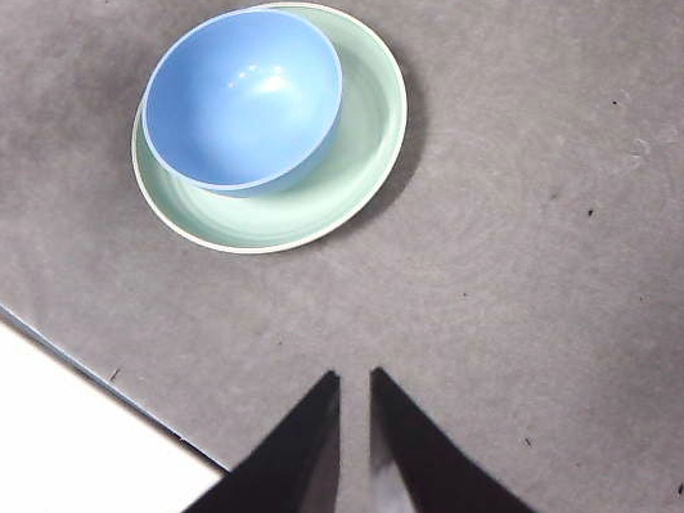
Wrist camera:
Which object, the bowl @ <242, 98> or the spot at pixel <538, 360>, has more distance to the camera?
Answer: the bowl @ <242, 98>
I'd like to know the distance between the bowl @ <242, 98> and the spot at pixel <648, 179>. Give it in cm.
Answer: approx. 28.6cm
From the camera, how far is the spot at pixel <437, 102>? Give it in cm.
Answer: approx. 41.7cm
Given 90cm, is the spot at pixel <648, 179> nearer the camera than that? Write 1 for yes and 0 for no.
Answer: 1
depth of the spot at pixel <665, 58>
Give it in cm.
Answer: approx. 39.5cm
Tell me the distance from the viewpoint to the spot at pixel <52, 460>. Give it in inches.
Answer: approx. 15.2in
